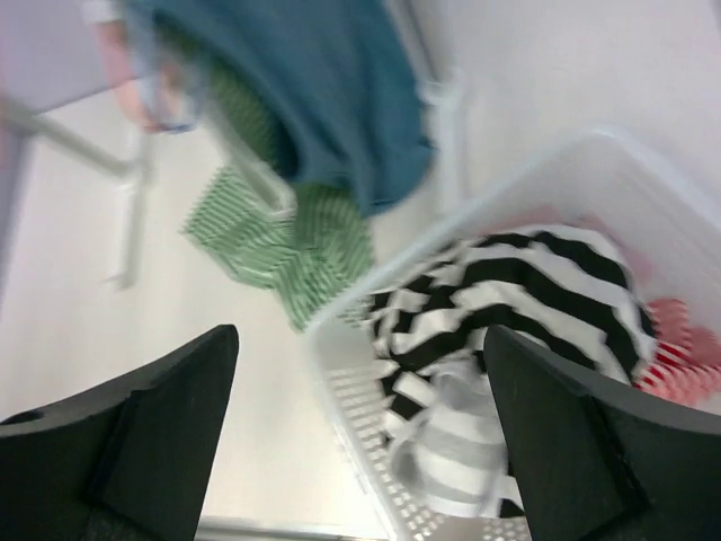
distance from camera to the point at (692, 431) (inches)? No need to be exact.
About 2 inches
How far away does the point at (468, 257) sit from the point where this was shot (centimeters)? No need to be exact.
About 36 centimeters
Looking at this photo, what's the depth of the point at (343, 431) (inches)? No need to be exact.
About 15 inches
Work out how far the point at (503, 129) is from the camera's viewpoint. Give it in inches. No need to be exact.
About 20 inches
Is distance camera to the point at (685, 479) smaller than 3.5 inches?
Yes
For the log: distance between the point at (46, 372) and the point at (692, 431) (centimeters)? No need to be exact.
About 83 centimeters
